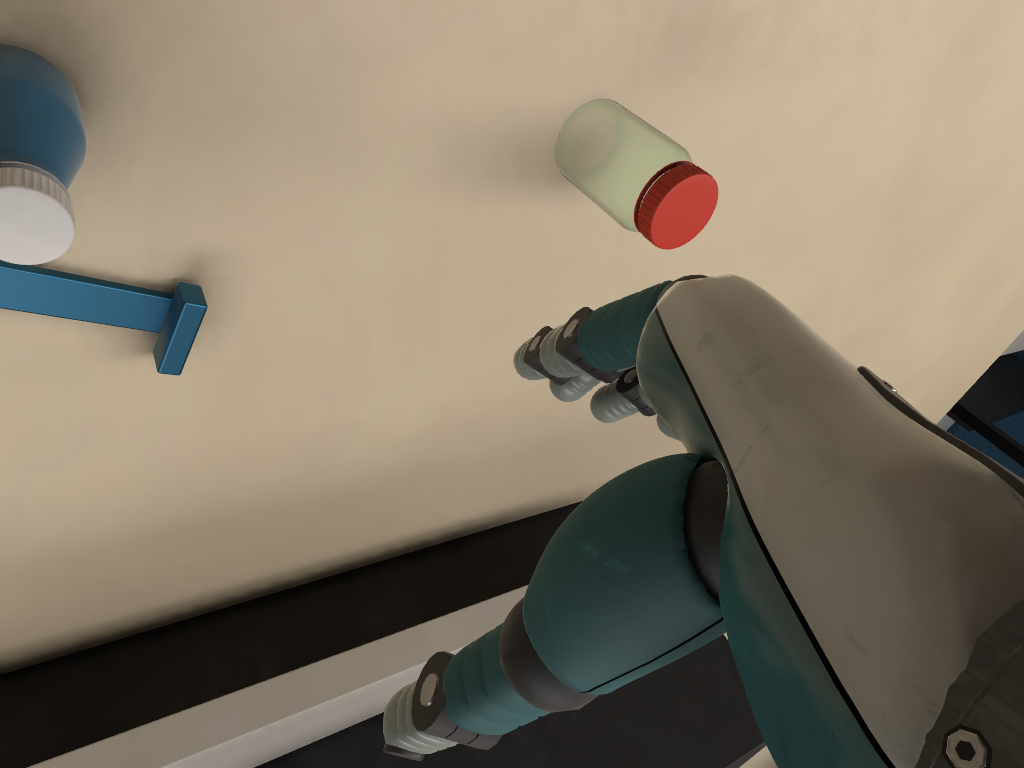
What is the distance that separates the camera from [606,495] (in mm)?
106

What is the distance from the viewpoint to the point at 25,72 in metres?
0.29

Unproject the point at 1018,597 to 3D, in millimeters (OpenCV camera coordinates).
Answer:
(51, 22, 64)

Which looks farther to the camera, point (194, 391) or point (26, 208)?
point (194, 391)

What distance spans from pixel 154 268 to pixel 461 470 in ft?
1.34

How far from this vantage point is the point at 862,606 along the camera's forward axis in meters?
0.07

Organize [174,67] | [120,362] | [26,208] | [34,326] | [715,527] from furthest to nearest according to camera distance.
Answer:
[120,362] > [34,326] > [174,67] > [26,208] > [715,527]

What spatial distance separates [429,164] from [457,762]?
560mm

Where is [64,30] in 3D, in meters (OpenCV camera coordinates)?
(-0.220, -0.174, 0.314)

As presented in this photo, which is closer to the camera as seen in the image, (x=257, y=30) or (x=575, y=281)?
(x=257, y=30)

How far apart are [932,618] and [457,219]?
47.2 centimetres

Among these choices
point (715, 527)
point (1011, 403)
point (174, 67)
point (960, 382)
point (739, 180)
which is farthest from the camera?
point (1011, 403)

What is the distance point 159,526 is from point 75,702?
0.19 metres

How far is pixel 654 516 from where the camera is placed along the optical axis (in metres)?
0.10

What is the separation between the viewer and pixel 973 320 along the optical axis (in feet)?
4.15

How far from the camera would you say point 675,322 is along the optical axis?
12.6 cm

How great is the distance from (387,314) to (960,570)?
495mm

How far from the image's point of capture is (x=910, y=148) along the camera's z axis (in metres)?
0.75

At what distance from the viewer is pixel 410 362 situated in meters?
0.58

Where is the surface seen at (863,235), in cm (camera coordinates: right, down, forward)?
(45.6, -19.3, 82.9)

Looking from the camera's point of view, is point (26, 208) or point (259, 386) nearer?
point (26, 208)

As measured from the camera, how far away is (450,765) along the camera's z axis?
629 mm

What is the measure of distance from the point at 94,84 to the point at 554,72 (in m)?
0.29
